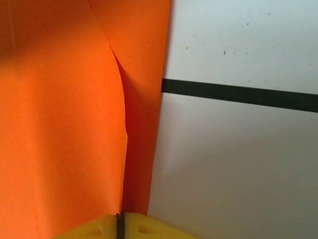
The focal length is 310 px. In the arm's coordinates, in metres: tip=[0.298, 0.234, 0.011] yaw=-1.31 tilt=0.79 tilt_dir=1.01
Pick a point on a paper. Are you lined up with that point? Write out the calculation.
Paper: pixel (52, 122)
Going straight down, the gripper lands at: (127, 230)
Offset right in the image: about -0.025 m
Offset up in the image: about 0.035 m
Image right, in the arm's axes = (cos(yaw), sin(yaw)) = (cos(-1.31), sin(-1.31)) = (0.258, -0.966)
Image up, in the arm's axes = (-sin(yaw), cos(yaw)) = (0.966, 0.258)
Move = offset right * image right + offset up * image up = -0.025 * (0.258, -0.966) + 0.035 * (0.966, 0.258) = (0.027, 0.033) m
Goal = tip + move = (0.298, 0.234) + (0.027, 0.033) = (0.325, 0.267) m
Length of the move = sqrt(0.027^2 + 0.033^2) = 0.043 m
Lined up (within 0.02 m)? 0.043 >= 0.02, so no
